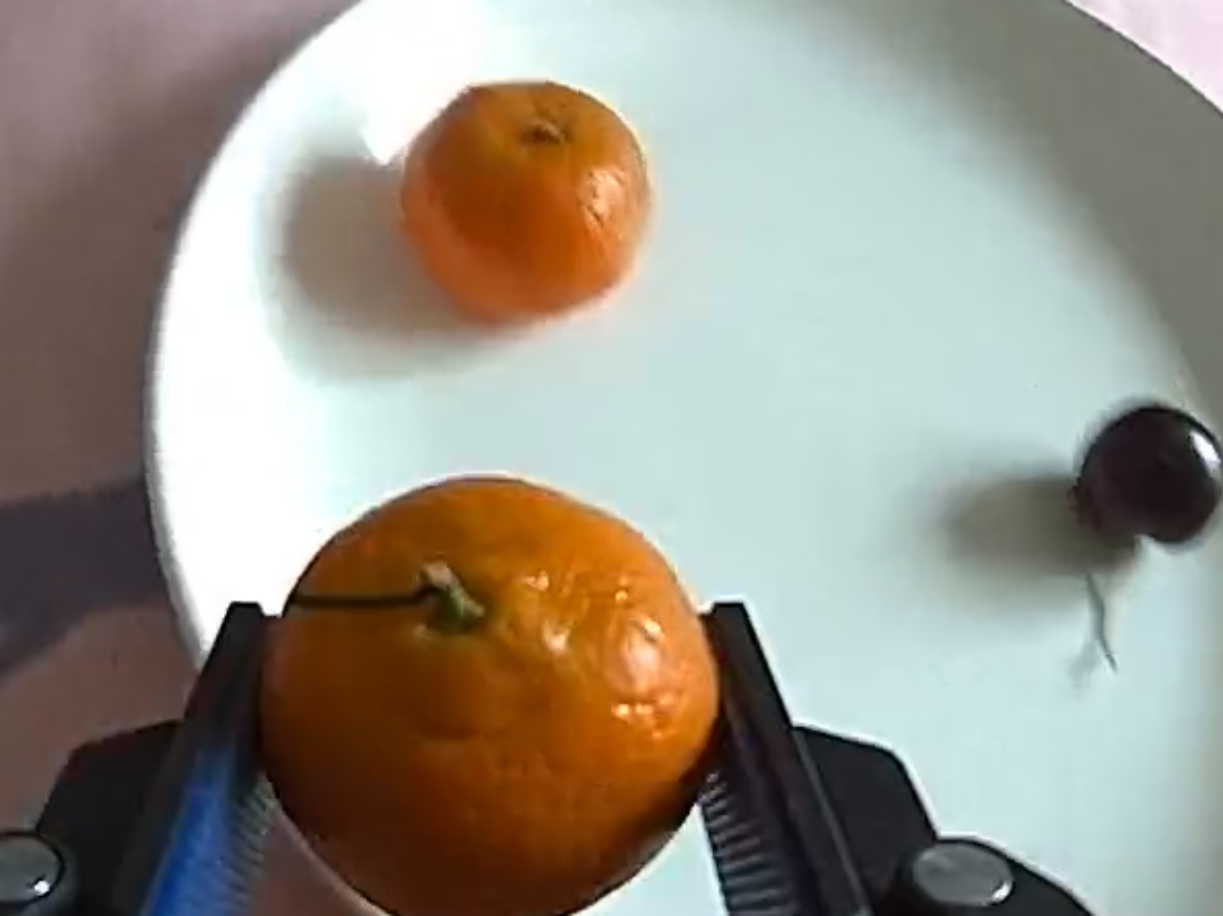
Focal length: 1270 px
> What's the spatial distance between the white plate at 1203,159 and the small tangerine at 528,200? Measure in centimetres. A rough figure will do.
around 17 centimetres
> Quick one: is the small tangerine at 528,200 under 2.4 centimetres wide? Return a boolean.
false
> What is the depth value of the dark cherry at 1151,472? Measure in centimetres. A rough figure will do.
around 21 centimetres
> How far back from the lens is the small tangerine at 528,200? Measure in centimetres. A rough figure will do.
around 22 centimetres
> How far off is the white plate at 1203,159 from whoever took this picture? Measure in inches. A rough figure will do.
around 10 inches
